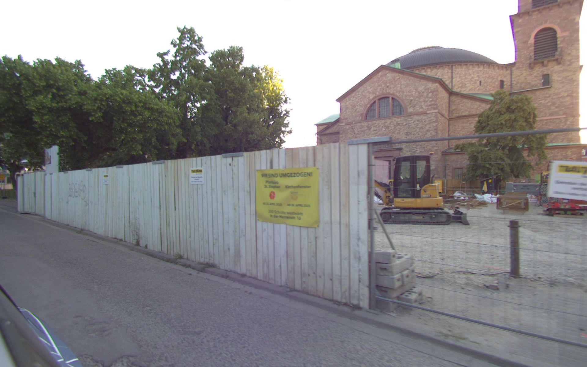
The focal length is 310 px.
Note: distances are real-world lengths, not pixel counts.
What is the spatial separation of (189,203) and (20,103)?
1837 cm

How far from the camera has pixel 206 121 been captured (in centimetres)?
2754

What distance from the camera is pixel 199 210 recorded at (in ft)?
19.0

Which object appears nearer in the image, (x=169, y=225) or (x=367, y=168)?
(x=367, y=168)

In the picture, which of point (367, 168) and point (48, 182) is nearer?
point (367, 168)

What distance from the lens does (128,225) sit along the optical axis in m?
7.91

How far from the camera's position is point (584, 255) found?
6.01 m

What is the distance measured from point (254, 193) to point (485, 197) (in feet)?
88.9

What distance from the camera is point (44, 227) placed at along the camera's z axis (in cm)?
1206

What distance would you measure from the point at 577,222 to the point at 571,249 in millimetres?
6825

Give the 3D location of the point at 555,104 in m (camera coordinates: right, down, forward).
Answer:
(40.68, -11.52, 46.58)

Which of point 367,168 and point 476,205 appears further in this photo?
point 476,205

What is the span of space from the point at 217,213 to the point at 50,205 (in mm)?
12122

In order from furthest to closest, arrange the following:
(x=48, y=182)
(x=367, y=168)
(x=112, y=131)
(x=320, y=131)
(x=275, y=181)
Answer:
(x=320, y=131) → (x=112, y=131) → (x=48, y=182) → (x=275, y=181) → (x=367, y=168)

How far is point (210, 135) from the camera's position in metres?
26.9

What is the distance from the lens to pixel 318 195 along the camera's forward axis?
404 cm

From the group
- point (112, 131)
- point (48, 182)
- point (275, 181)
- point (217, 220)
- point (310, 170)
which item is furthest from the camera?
point (112, 131)

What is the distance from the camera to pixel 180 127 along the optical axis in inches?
1025

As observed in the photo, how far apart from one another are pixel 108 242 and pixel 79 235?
2.32 metres

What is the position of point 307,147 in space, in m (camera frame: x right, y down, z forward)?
(0.25, -0.46, 4.14)

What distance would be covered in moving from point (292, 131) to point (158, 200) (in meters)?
24.2

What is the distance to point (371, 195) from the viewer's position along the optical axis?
3.57 metres

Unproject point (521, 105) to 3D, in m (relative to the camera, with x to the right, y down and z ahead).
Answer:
(23.30, -7.47, 30.51)
